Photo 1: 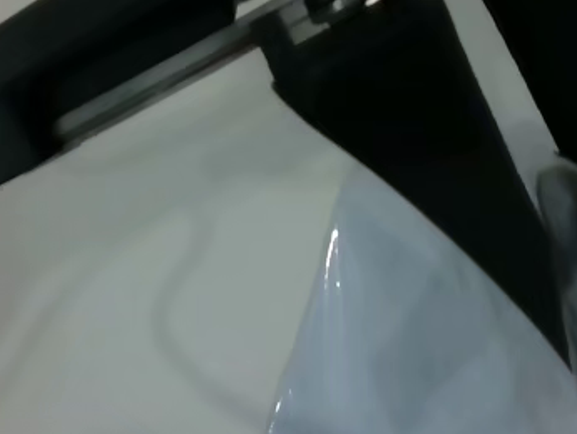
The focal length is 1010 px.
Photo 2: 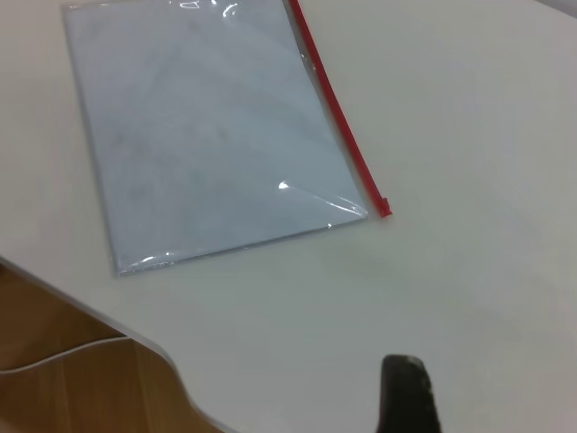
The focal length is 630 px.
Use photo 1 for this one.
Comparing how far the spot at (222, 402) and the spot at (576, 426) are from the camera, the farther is the spot at (222, 402).
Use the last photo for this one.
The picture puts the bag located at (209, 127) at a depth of 589 mm.
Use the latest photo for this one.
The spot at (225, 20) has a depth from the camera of 665 mm.
